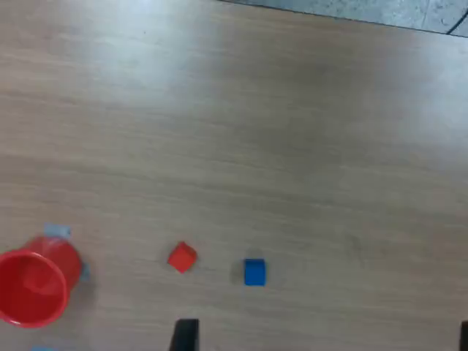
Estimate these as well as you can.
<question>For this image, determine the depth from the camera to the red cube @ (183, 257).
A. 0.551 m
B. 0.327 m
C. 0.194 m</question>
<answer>A</answer>
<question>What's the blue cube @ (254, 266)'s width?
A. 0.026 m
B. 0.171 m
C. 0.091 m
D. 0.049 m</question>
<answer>A</answer>
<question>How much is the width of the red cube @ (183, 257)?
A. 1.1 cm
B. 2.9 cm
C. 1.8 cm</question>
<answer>B</answer>
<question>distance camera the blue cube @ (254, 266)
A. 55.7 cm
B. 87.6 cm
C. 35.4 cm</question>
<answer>A</answer>
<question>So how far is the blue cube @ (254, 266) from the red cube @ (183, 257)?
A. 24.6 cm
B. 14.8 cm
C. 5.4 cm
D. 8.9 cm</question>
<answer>D</answer>
